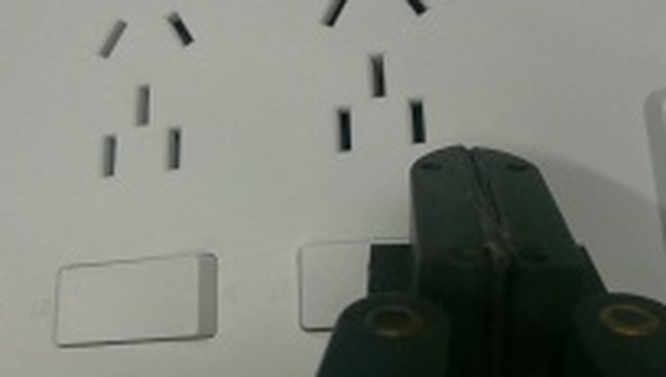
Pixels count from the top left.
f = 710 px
Depth to pixel column 4, row 1, please.
=> 0.149 m
Pixel column 410, row 99 is how far from the camera?
=> 0.119 m
Estimate the camera's range to pixel column 316, row 212.
=> 0.120 m
I'd like to know the distance between pixel column 410, row 99 and pixel column 316, row 212.
=> 0.025 m
More than 0.2 m between the camera and pixel column 384, row 4?
=> no
